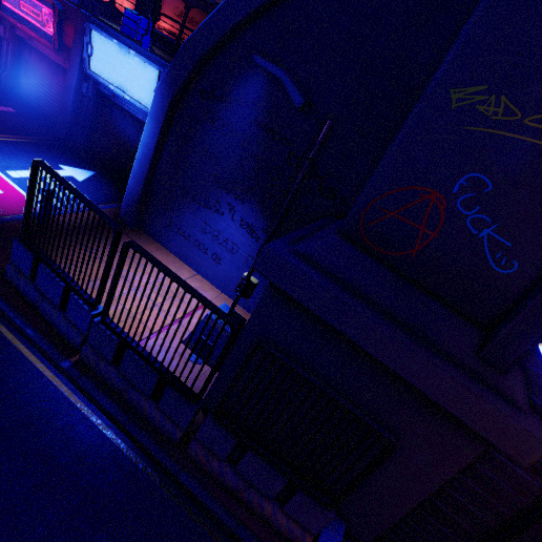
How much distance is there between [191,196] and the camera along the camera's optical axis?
32.4 feet

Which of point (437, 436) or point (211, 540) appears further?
point (211, 540)

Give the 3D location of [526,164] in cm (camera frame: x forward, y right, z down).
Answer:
(385, 312, -130)

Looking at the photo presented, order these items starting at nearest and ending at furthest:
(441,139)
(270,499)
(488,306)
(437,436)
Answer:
(441,139) < (488,306) < (437,436) < (270,499)

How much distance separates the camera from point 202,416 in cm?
689

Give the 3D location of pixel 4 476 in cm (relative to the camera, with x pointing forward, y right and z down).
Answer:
(512, -372, 286)

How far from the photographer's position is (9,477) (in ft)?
16.9

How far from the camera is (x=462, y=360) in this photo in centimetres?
451

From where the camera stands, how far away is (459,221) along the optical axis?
4.36 m

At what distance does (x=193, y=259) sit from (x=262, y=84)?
17.5 feet

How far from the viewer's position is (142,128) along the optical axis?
13.1 m

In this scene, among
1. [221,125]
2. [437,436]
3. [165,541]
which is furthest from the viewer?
[221,125]

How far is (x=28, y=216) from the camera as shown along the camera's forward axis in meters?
6.88

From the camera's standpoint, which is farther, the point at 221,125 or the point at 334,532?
the point at 221,125

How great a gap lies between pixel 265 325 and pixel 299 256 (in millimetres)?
1421

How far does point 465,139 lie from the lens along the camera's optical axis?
406 centimetres

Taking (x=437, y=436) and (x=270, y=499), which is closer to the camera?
(x=437, y=436)

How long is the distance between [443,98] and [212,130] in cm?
639

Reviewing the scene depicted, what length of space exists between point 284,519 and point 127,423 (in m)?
3.08

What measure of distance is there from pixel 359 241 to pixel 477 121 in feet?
7.07

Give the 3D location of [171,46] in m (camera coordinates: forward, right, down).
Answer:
(16.28, -4.85, -11.09)

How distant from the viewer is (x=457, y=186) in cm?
425

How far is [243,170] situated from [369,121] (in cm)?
344
